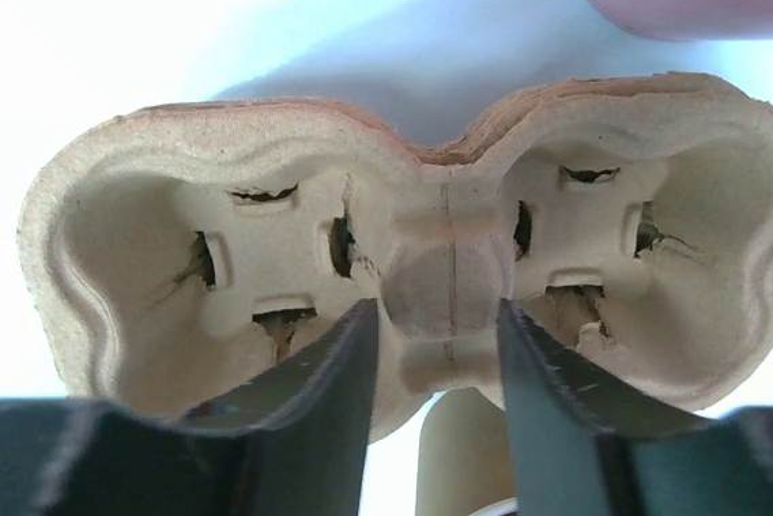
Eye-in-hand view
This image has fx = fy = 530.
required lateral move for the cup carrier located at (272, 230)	left
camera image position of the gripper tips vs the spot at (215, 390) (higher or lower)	higher
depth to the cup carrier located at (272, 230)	18.0 cm
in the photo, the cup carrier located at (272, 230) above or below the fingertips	above
